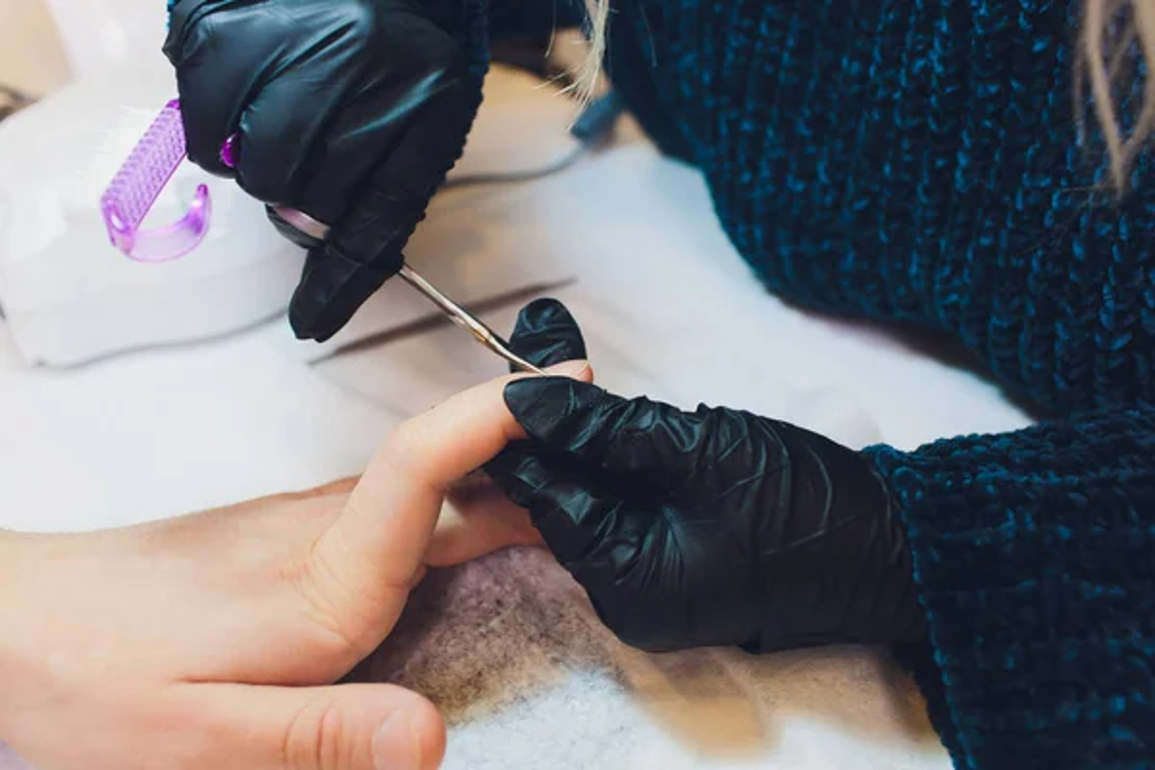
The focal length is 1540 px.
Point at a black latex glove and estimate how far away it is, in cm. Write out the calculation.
Position in the image: (701, 514)
Edge pixels: (509, 407), (921, 622)
Span in pixels = √((921 − 509)² + (622 − 407)²) = 465 px
Actual span ≈ 11.4 cm
Distance from the camera = focal length × actual span ÷ span in pixels = 1540 × 11.4 ÷ 465 = 37.8 cm
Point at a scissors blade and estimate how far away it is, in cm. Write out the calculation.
Position in the image: (466, 320)
Edge pixels: (401, 268), (543, 372)
Span in pixels = √((543 − 401)² + (372 − 268)²) = 176 px
Actual span ≈ 4.8 cm
Distance from the camera = focal length × actual span ÷ span in pixels = 1540 × 4.8 ÷ 176 = 42.0 cm
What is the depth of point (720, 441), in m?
0.379
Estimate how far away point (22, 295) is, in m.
0.453
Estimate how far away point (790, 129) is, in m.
0.452
